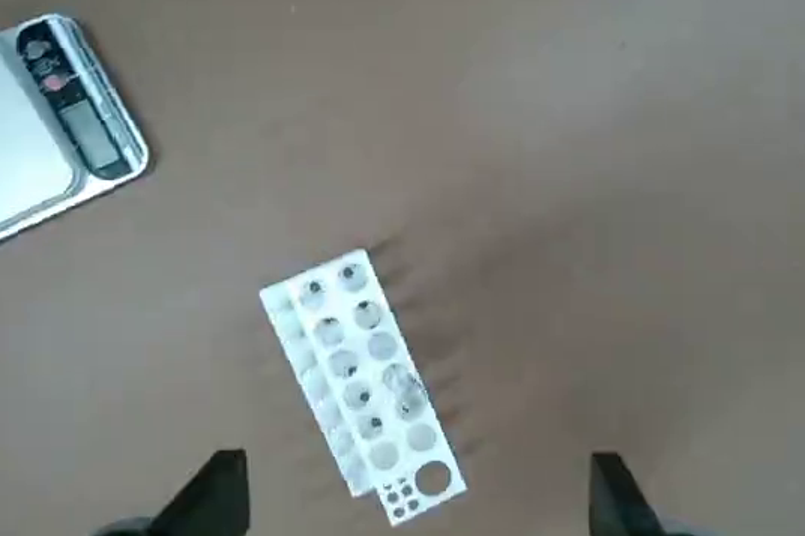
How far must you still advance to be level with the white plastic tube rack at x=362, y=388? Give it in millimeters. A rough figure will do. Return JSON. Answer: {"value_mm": 304}
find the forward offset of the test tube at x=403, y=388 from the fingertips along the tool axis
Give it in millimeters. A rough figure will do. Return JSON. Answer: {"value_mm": 312}
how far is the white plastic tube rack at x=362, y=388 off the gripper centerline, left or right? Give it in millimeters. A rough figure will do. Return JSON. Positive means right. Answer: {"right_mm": -70}
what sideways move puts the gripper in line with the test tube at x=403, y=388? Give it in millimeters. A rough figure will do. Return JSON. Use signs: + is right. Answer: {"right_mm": -38}
